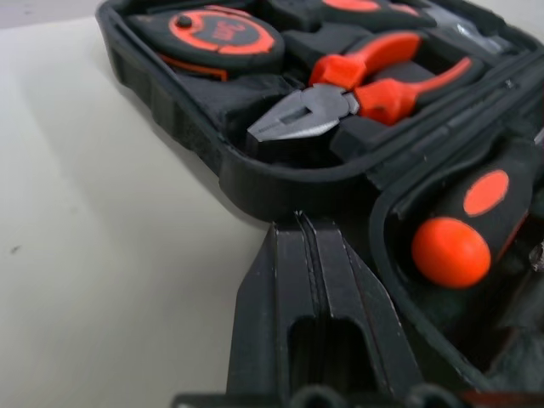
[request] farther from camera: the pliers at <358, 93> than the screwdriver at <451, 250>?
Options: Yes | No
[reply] Yes
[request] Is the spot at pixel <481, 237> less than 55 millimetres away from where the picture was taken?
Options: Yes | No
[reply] No
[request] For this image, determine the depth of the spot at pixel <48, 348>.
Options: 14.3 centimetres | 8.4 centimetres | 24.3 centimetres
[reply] 8.4 centimetres
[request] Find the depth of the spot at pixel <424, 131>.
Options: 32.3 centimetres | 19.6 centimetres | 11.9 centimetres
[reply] 11.9 centimetres
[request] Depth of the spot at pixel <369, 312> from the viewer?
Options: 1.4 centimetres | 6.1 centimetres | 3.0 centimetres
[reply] 6.1 centimetres
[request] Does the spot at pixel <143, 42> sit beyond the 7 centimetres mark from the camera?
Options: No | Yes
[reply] Yes
